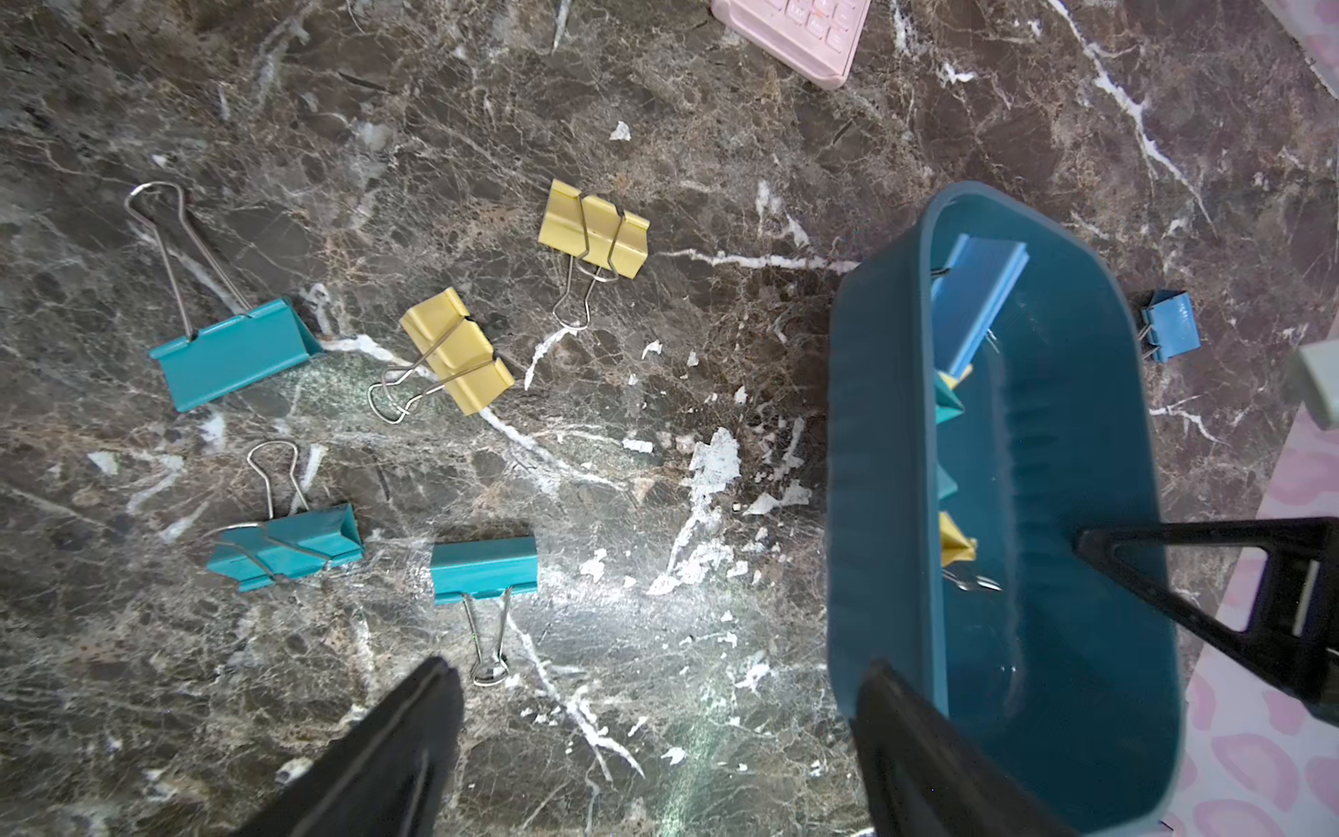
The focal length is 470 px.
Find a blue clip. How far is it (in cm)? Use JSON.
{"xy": [1169, 312], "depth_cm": 37.0}
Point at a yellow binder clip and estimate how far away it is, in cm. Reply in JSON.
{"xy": [471, 373], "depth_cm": 21.4}
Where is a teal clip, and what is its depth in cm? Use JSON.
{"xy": [248, 347], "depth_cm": 18.9}
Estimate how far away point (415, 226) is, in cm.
21.3
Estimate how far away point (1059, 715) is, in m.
0.238
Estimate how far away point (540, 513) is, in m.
0.253
